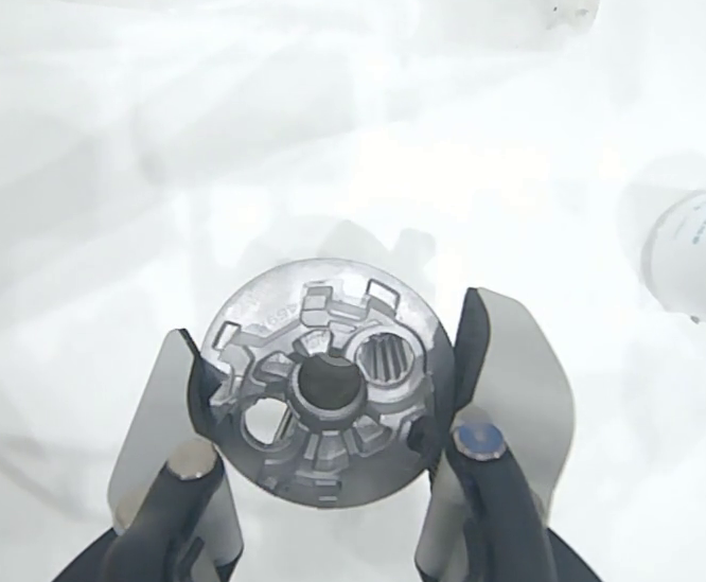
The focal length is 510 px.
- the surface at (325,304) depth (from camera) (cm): 10.8
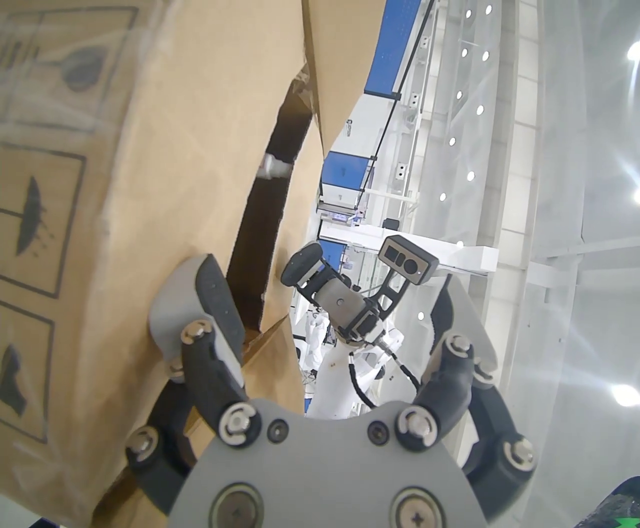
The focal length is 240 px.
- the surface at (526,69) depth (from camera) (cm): 412.2
